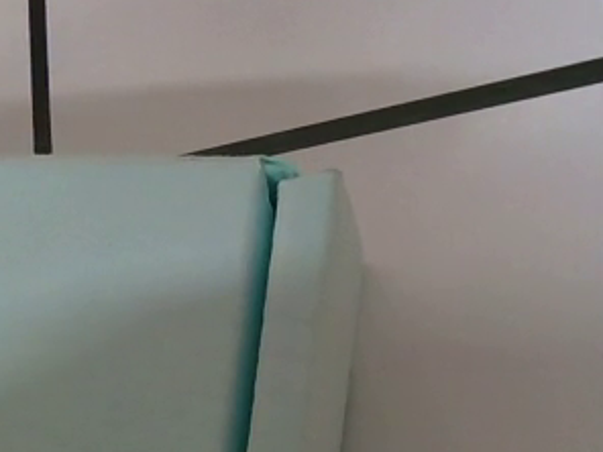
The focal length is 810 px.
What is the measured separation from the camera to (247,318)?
91 millimetres

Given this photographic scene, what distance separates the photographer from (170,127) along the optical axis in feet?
0.479

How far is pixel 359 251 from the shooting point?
0.127 metres

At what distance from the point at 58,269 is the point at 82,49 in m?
0.070

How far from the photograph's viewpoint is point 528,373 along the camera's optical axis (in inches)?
4.75

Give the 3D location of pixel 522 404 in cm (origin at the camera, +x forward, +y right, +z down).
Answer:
(11.9, 3.1, 2.6)

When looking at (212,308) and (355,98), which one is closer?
(212,308)

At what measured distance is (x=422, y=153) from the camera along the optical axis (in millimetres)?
134

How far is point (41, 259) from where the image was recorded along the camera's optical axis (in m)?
0.099

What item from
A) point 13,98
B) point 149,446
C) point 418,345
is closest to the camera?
point 149,446

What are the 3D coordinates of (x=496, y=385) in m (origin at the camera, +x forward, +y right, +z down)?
(0.121, 0.028, 0.023)

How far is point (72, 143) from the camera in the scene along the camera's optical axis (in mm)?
150

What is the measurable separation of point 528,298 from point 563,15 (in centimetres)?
4.5

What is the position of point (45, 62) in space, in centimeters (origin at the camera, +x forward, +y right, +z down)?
(15.7, -5.0, -3.2)

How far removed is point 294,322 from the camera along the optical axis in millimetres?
90

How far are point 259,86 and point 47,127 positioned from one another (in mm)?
42

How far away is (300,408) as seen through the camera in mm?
88

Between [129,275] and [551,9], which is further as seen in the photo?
[551,9]

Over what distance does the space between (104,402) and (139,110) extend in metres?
0.071

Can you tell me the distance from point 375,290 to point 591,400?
34 millimetres

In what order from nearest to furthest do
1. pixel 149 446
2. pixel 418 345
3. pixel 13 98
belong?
pixel 149 446 < pixel 418 345 < pixel 13 98

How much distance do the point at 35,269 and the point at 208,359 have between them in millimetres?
27

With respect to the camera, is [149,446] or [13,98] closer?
[149,446]
